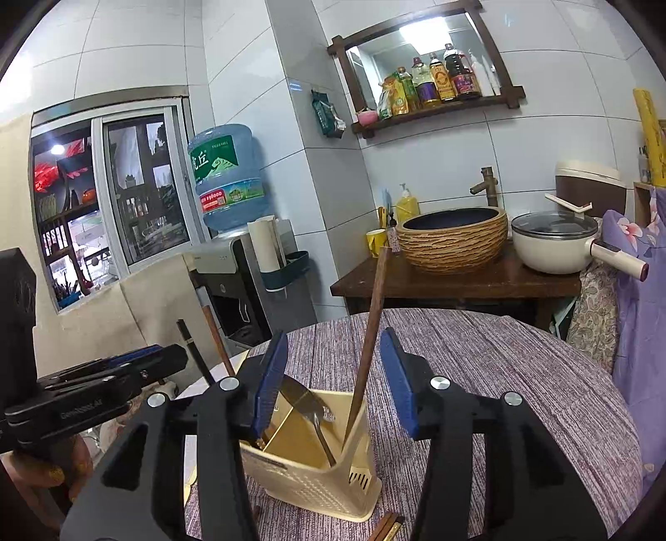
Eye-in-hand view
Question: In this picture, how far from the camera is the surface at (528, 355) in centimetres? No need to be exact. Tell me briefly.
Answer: The surface at (528, 355) is at a depth of 31 centimeters.

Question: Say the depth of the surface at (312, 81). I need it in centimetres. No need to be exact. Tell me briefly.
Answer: The range from the camera to the surface at (312, 81) is 83 centimeters.

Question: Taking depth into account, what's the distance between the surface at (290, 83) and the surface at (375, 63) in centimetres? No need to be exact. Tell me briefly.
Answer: The distance separating the surface at (290, 83) and the surface at (375, 63) is roughly 46 centimeters.

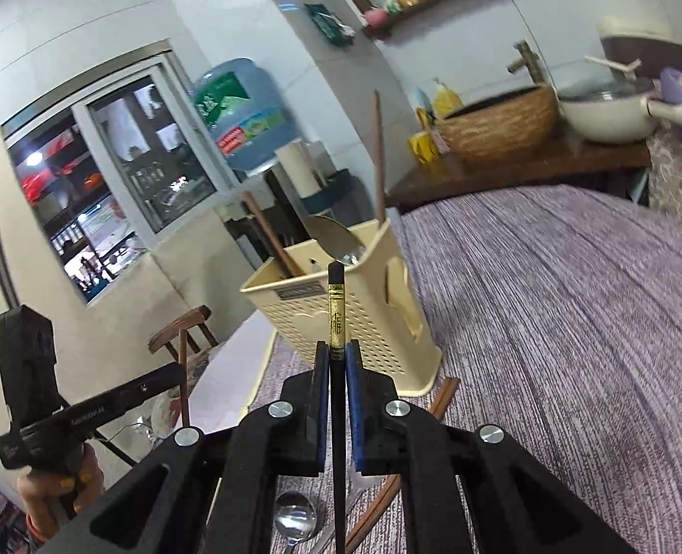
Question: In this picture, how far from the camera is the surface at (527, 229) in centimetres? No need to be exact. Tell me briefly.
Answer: The surface at (527, 229) is at a depth of 38 centimeters.

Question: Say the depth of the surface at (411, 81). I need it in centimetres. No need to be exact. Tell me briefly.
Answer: The range from the camera to the surface at (411, 81) is 100 centimeters.

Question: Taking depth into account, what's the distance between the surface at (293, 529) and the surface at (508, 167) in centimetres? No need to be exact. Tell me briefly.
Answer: The distance separating the surface at (293, 529) and the surface at (508, 167) is roughly 77 centimeters.

